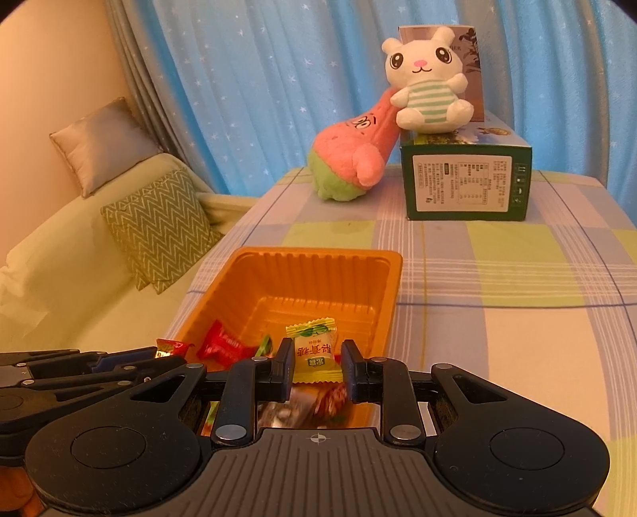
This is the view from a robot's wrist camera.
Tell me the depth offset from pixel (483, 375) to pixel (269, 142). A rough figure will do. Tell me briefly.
Around 79 cm, I think.

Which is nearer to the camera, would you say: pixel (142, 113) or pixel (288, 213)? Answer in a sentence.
Pretty sure it's pixel (288, 213).

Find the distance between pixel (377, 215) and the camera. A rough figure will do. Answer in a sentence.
Pixel (377, 215) sits about 49 cm away.

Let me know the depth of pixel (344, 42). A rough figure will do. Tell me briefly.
Maybe 63 cm.

